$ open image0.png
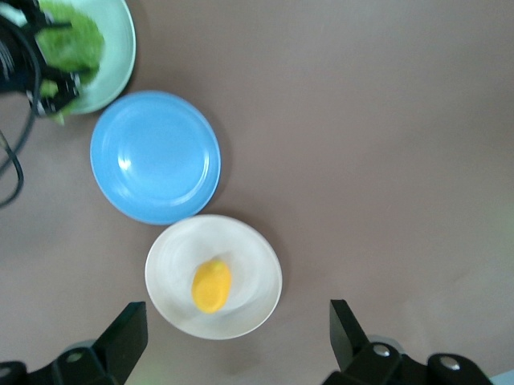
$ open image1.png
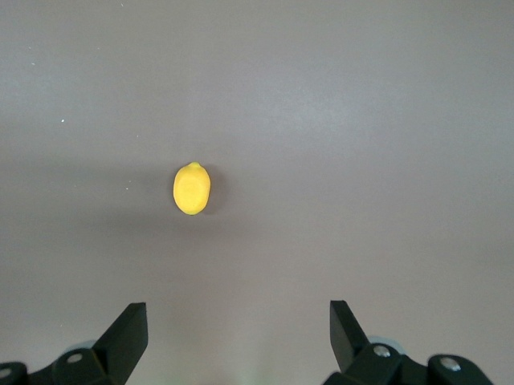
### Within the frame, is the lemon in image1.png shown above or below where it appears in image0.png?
above

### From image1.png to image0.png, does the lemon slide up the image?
no

